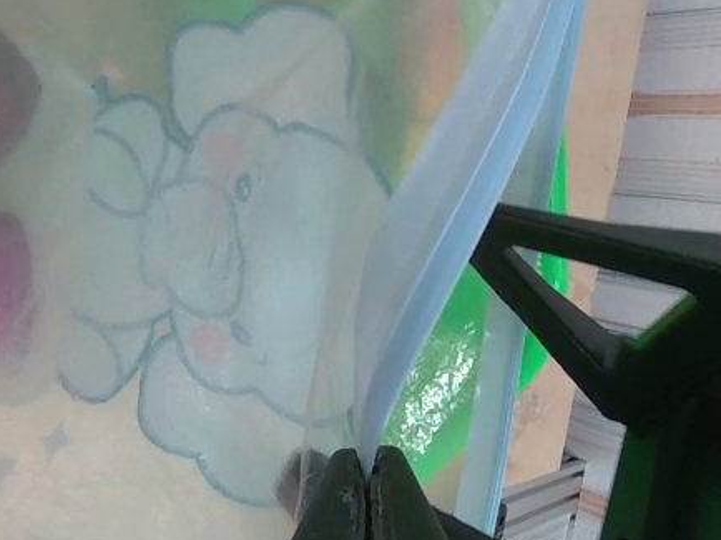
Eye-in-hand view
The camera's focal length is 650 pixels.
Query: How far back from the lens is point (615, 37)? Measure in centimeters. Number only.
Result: 72.1
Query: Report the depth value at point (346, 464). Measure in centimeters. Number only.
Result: 8.7
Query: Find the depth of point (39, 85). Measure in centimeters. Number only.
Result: 28.4
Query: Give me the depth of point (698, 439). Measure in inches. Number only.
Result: 6.5
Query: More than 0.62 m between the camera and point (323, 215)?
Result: Nope
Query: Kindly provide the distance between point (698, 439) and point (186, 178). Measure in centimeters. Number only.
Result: 24.6
